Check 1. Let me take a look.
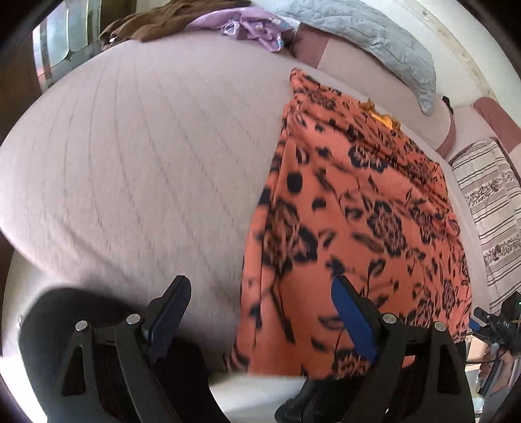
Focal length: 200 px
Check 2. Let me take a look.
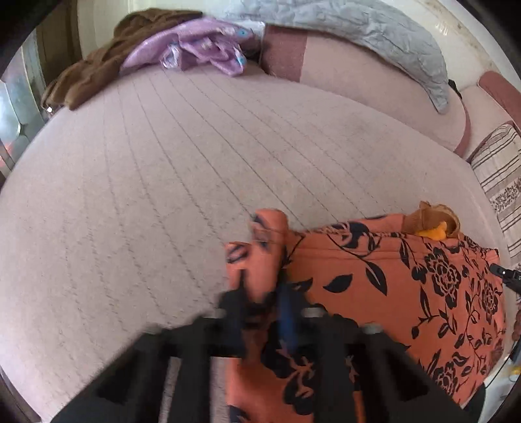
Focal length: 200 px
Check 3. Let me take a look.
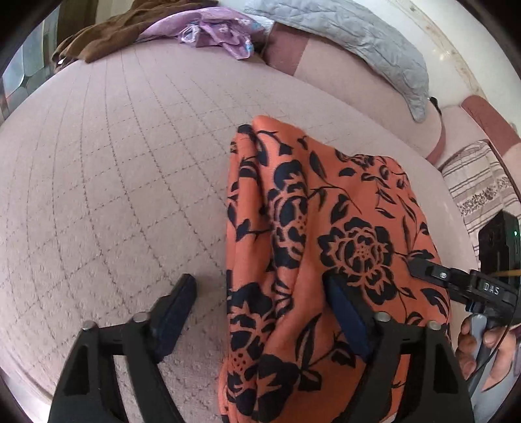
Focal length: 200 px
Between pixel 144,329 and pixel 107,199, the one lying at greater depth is pixel 107,199.
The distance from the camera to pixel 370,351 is 0.061 metres.
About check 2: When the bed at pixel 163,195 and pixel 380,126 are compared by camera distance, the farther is pixel 380,126.
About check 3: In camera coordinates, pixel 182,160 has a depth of 0.166 metres.
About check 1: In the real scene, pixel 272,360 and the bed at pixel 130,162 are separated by 0.189 metres, point to point.
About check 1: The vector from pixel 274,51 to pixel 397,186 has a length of 0.489 metres.
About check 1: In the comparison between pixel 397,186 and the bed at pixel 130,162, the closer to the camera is the bed at pixel 130,162.
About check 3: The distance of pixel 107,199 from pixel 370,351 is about 0.192 metres.
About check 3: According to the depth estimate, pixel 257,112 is 0.247 metres from the camera.
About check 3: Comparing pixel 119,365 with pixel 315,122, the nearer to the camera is pixel 119,365.
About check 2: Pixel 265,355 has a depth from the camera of 0.089 metres.
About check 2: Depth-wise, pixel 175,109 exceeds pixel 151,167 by 0.048 metres.
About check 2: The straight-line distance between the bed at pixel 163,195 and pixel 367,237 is 0.165 metres.
